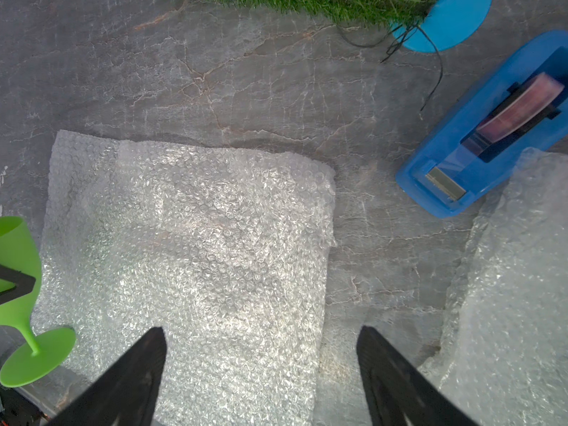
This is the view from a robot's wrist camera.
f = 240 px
Along its own axes, the gripper should go toward the blue tape dispenser by 6.2 inches to the right and 3.0 inches up.
Looking down the gripper's axis, the fingertips are behind the blue tape dispenser by 3.6 inches.
Counting only the direction the gripper points, the bubble wrap at (187, 237) is ahead of the jaw tips by 6.8 inches.
